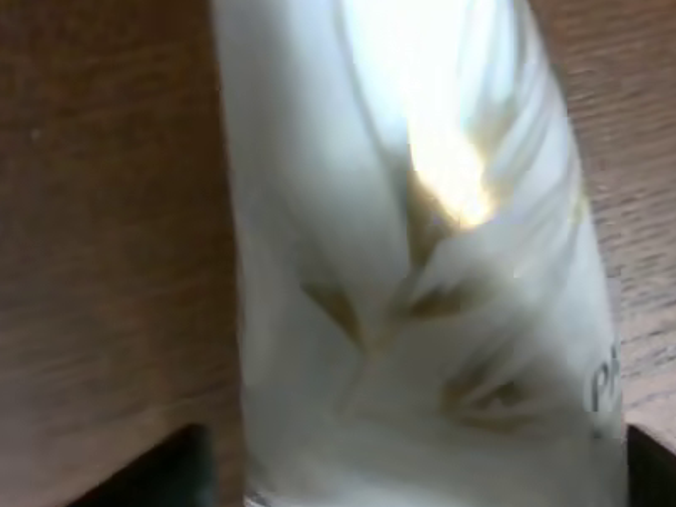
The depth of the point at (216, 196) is 9.9 centimeters.
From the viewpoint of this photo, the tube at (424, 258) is 8.1 centimeters away.
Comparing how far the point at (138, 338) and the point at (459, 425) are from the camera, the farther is the point at (138, 338).
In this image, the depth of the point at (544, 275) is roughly 9.0 centimeters.
